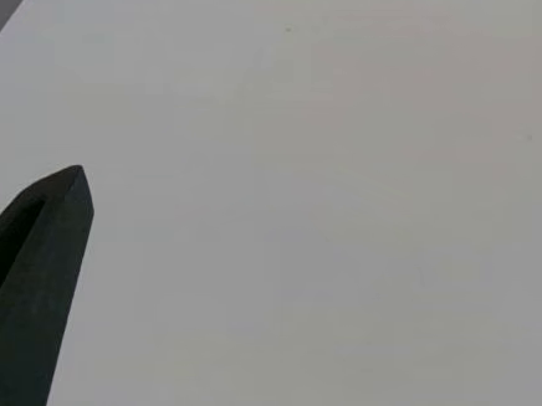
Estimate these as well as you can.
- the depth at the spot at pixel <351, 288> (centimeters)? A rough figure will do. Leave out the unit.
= 36
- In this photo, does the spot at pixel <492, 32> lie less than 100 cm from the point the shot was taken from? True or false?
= true
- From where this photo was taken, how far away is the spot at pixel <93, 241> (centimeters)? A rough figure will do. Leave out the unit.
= 38
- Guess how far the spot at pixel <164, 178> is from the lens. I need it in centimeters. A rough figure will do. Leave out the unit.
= 42
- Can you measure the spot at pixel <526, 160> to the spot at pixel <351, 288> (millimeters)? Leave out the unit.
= 135
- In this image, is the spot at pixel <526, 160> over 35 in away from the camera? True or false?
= false
